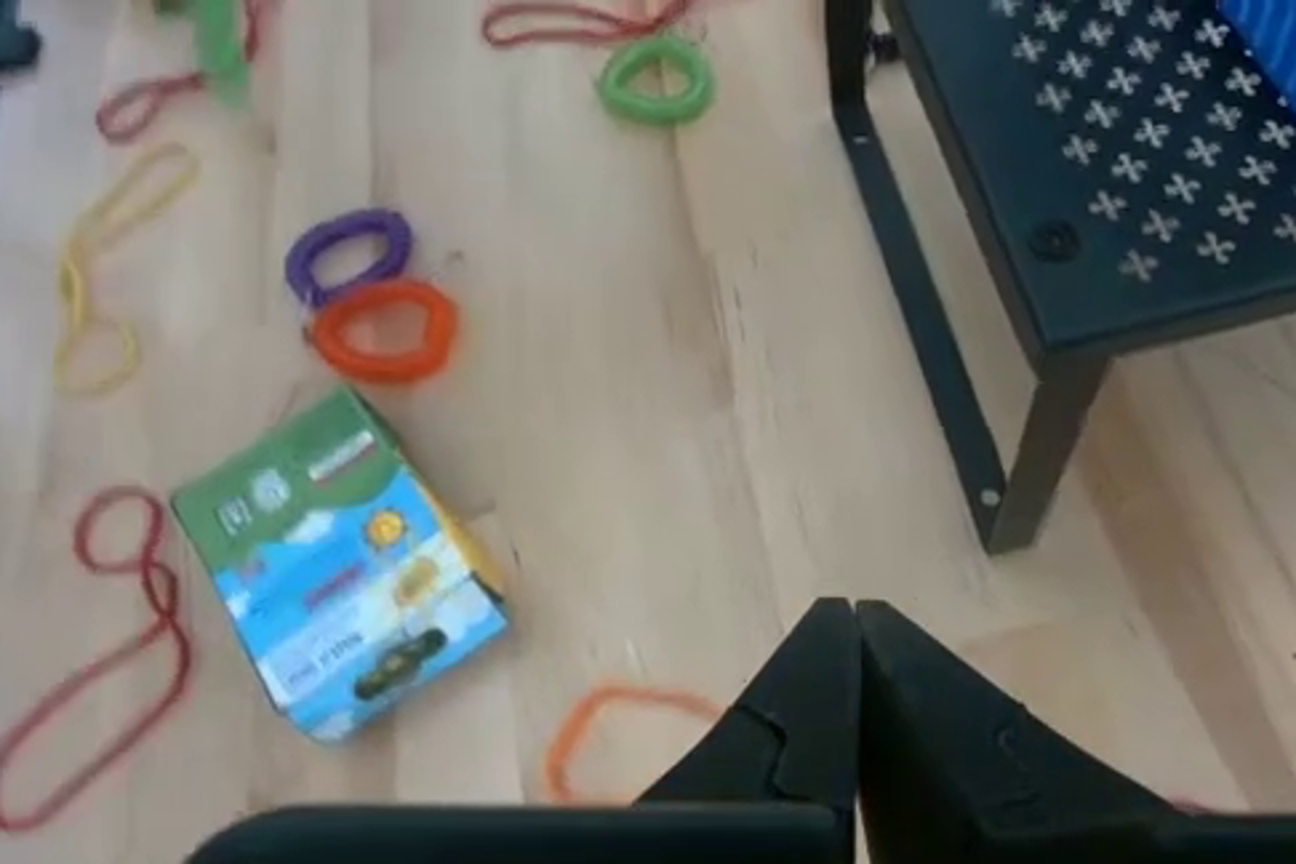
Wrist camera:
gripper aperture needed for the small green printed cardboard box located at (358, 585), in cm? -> roughly 7.4 cm
